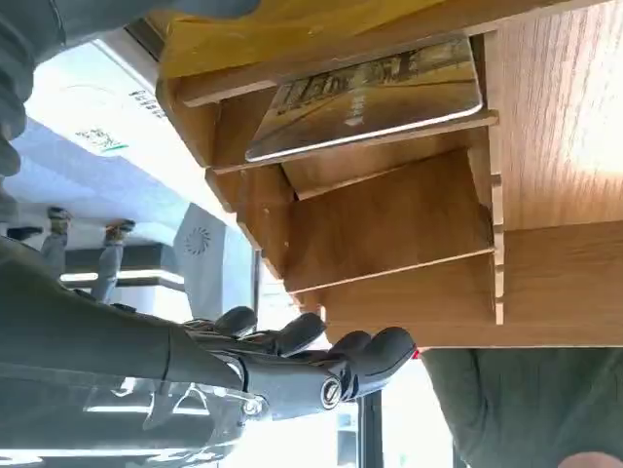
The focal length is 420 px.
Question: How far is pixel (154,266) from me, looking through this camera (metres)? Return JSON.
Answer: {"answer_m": 3.208}

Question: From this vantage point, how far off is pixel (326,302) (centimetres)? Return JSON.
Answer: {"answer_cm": 25.5}

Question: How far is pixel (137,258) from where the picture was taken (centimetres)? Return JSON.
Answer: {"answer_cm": 323.5}

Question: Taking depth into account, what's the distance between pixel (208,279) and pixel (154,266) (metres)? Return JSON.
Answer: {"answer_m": 2.086}

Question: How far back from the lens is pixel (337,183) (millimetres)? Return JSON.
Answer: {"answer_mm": 219}

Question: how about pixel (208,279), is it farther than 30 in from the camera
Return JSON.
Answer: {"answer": true}

